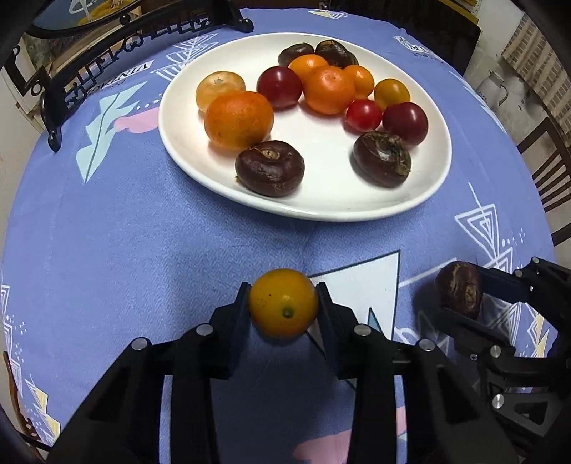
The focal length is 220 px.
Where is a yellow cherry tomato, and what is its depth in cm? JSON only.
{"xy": [283, 302], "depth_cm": 9.1}
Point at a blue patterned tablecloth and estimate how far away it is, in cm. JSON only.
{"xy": [143, 232], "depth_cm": 13.6}
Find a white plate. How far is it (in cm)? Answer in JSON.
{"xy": [332, 211], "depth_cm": 10.6}
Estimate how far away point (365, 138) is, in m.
0.134
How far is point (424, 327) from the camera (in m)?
0.121
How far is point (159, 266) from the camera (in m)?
0.130
